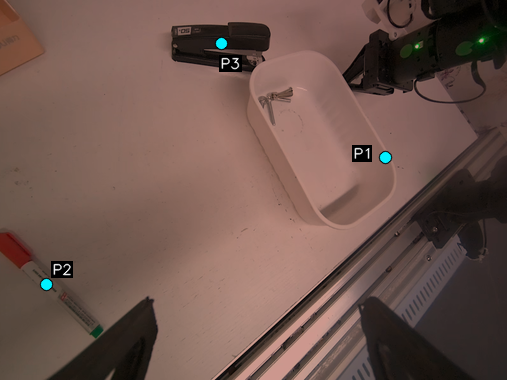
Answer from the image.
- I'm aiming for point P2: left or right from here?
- left
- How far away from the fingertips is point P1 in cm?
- approx. 31.4 cm
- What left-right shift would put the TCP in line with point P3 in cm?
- left 6.1 cm
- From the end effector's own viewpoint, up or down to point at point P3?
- up
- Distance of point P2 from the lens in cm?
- approx. 21.9 cm
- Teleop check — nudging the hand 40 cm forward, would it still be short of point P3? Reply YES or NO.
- NO
